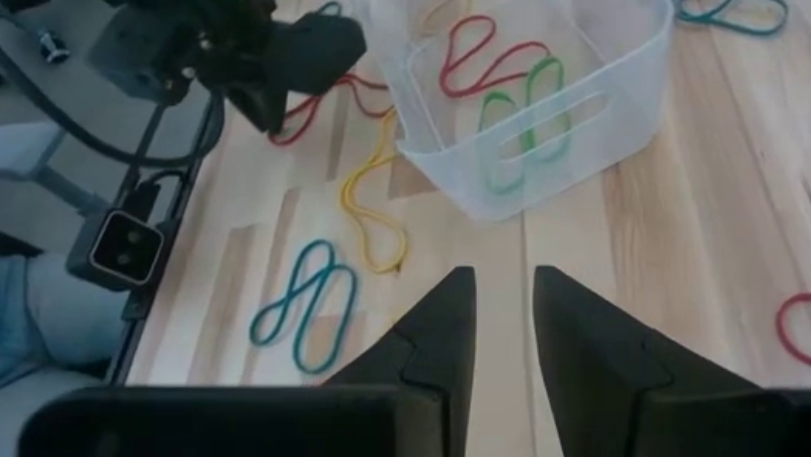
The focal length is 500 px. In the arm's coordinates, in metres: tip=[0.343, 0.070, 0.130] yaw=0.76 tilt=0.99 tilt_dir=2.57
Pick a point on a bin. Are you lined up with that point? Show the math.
Bin: pixel (502, 72)
Going straight down, the gripper lands at: (593, 413)
Error right in the picture ~ -0.028 m
Error up in the picture ~ 0.221 m
Picture right, in the arm's axes = (cos(yaw), sin(yaw)) = (cos(0.76), sin(0.76)) = (0.725, 0.689)
Picture up, in the arm's axes = (-sin(yaw), cos(yaw)) = (-0.689, 0.725)
Move = error right * picture right + error up * picture up = -0.028 * (0.725, 0.689) + 0.221 * (-0.689, 0.725) = (-0.173, 0.141) m
Goal = tip + move = (0.343, 0.070) + (-0.173, 0.141) = (0.170, 0.211) m
Length of the move = sqrt((-0.173)**2 + 0.141**2) = 0.223 m
Lined up (within 0.02 m)? 0.223 >= 0.02, so no
